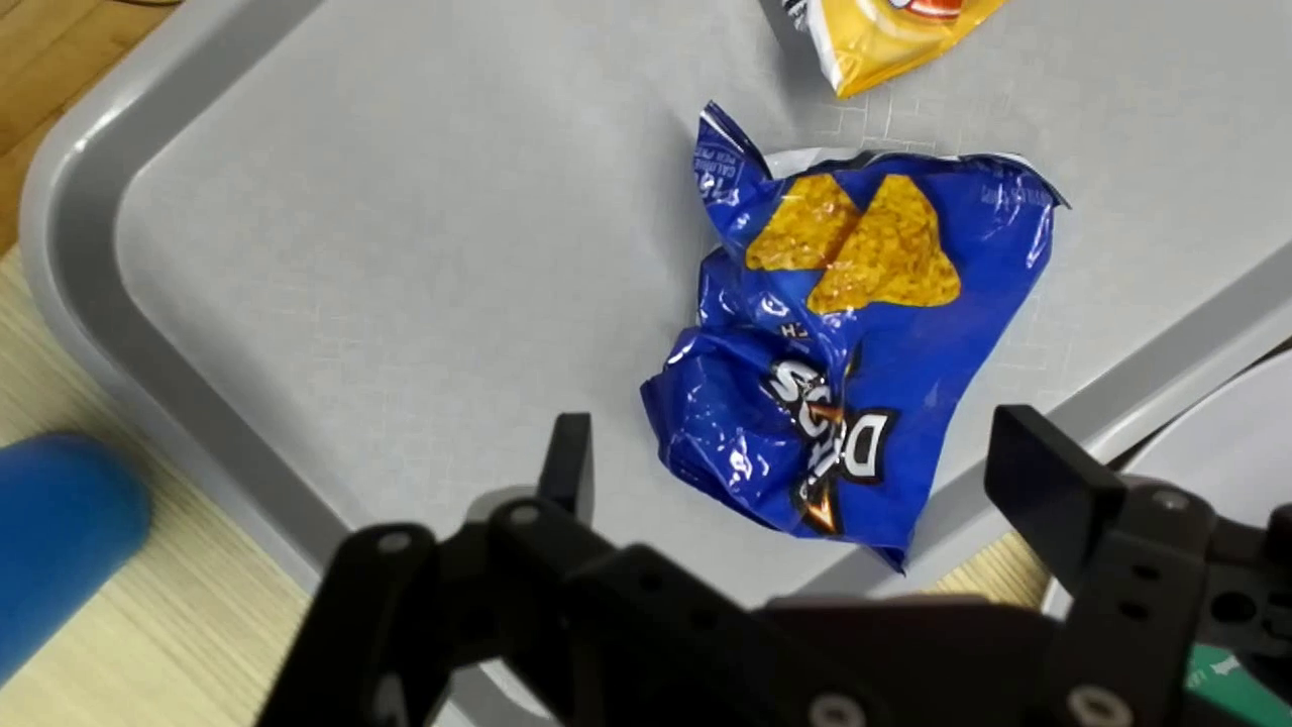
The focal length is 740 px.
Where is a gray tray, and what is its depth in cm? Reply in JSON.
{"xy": [369, 235], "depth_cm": 25.5}
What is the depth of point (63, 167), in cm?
23.4
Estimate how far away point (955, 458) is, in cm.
27.5
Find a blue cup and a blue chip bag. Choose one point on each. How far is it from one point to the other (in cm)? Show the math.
Blue cup: at (74, 498), depth ≈ 24.5 cm
Blue chip bag: at (876, 264), depth ≈ 19.6 cm
Offset across the image ≈ 26.2 cm
Depth offset = 24.5 - 19.6 = 4.9 cm
Total distance = sqrt(offset across the image^2 + depth offset^2) = sqrt(26.2^2 + 4.9^2) = 26.7 cm
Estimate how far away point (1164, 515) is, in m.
0.108
